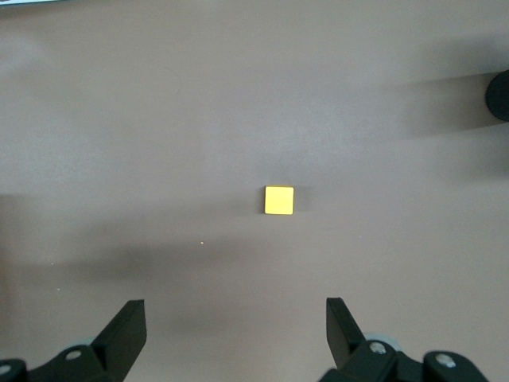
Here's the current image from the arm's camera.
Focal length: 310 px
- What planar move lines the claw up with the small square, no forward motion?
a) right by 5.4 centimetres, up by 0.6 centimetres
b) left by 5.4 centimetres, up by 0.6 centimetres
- a) right by 5.4 centimetres, up by 0.6 centimetres
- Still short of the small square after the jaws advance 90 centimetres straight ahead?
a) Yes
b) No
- b) No
